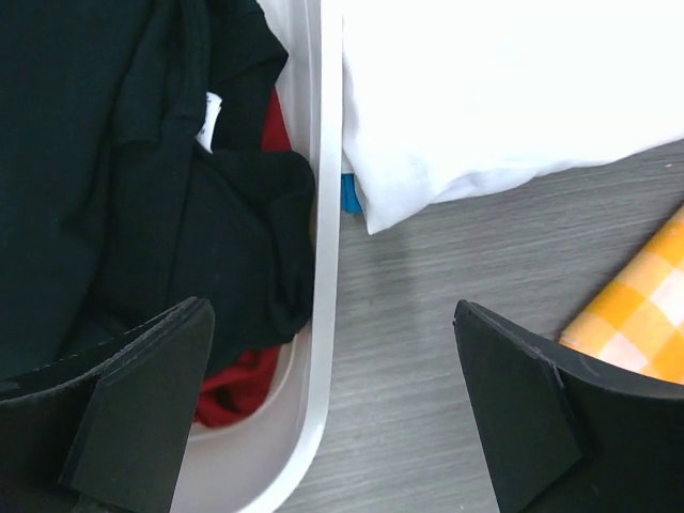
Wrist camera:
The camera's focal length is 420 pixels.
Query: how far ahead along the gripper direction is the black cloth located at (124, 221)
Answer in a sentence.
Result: In the pointing direction, the distance still to close between the jaws and the black cloth located at (124, 221) is 2 in.
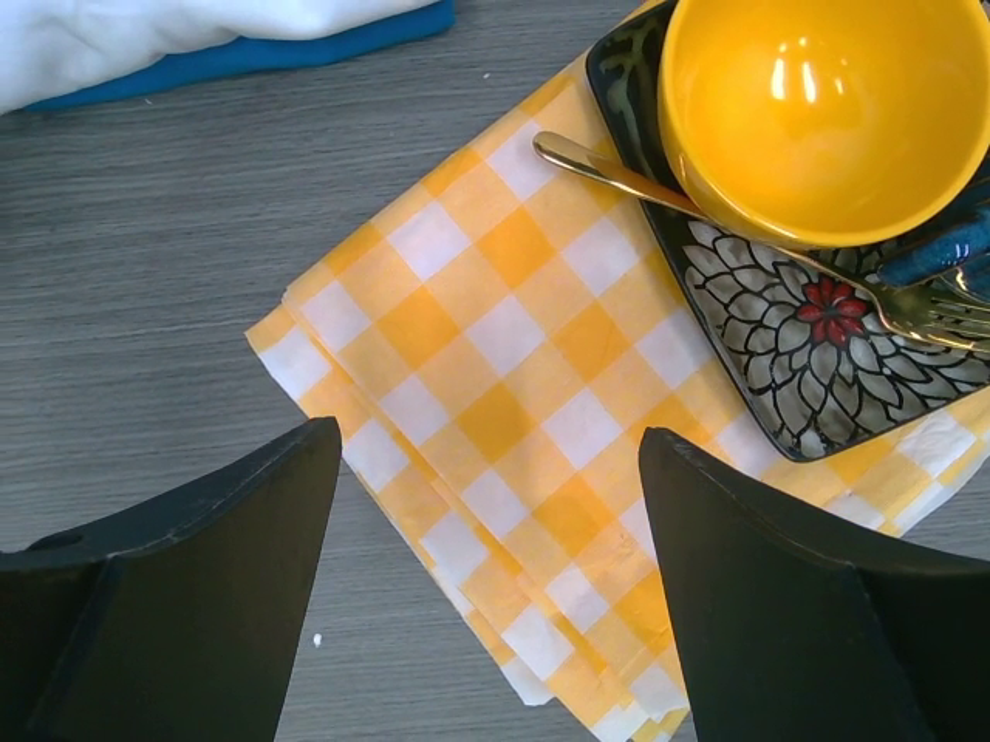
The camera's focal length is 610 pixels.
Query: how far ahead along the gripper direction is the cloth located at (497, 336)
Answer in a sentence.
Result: In the pointing direction, the distance still to close between the jaws and the cloth located at (497, 336) is 3 in.
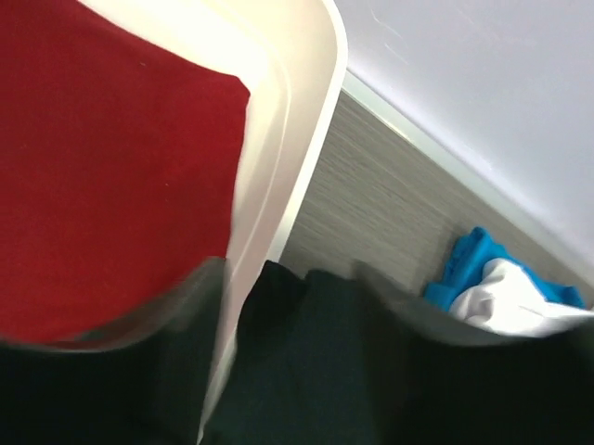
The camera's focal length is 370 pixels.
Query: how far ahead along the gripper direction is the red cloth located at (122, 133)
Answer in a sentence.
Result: In the pointing direction, the distance still to close between the jaws and the red cloth located at (122, 133) is 5 in.
